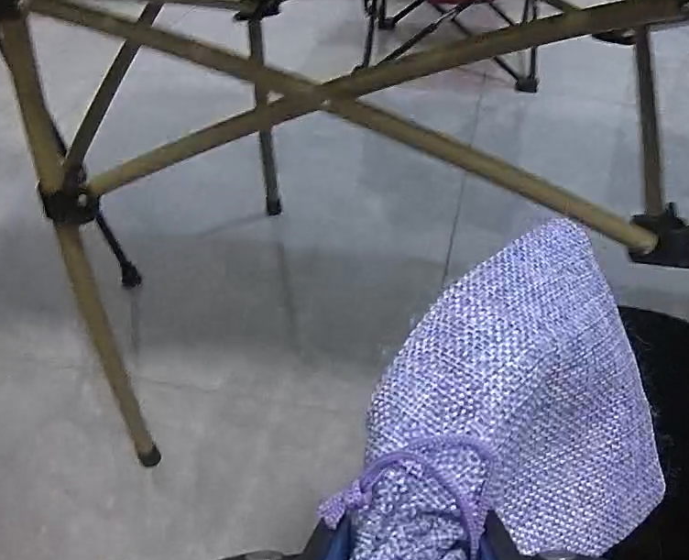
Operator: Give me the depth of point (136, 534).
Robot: 577 millimetres
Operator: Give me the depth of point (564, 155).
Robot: 1039 millimetres
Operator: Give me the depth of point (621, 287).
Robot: 794 millimetres
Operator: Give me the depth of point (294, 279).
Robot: 835 millimetres
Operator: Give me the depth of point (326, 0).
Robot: 1667 millimetres
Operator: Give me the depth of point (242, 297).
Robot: 816 millimetres
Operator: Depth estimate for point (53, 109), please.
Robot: 1306 millimetres
